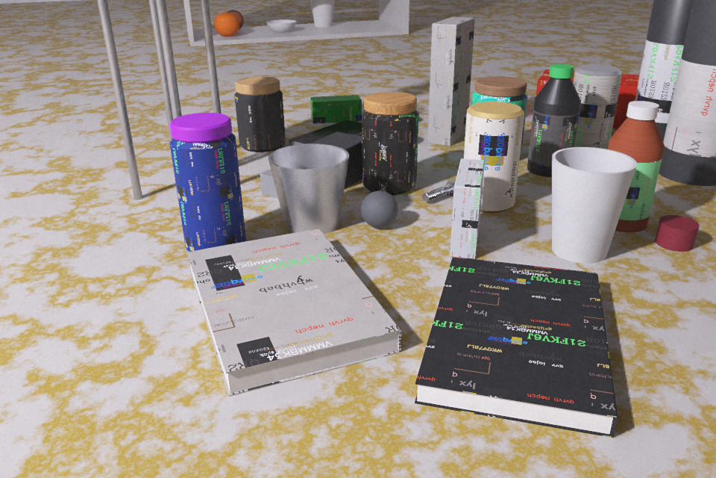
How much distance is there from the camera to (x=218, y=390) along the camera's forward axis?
18.47 inches

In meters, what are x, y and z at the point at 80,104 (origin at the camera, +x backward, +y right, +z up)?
(-1.271, -0.569, 0.276)

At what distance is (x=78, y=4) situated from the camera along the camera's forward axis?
3099mm

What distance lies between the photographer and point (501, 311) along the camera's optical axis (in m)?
0.53

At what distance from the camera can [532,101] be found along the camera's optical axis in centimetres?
123.9

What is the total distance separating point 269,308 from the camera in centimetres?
52.8

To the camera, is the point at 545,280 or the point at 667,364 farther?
the point at 545,280

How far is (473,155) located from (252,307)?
1.117ft

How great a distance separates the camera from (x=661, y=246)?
2.194 ft

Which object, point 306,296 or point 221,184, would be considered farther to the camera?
point 221,184

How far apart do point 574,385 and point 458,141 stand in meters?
0.63

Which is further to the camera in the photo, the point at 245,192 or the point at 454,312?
the point at 245,192

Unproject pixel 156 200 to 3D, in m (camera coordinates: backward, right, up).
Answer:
(-0.805, -0.261, 0.050)

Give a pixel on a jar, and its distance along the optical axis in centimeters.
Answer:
(259, 113), 94.4 centimeters

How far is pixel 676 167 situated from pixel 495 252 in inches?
13.68

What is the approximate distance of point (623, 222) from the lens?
699 mm

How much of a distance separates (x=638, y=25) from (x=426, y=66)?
42.34 inches

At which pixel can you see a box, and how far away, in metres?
(467, 208), 0.627 metres

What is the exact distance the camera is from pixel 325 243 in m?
0.64
